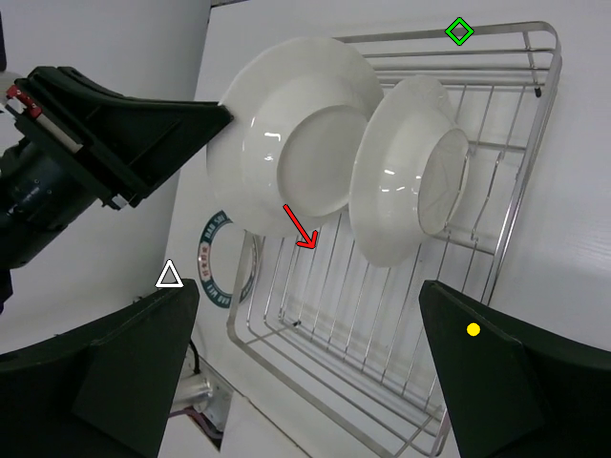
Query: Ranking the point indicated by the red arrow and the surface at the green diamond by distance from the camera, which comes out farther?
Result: The point indicated by the red arrow.
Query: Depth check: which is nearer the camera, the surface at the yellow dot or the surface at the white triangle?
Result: The surface at the yellow dot.
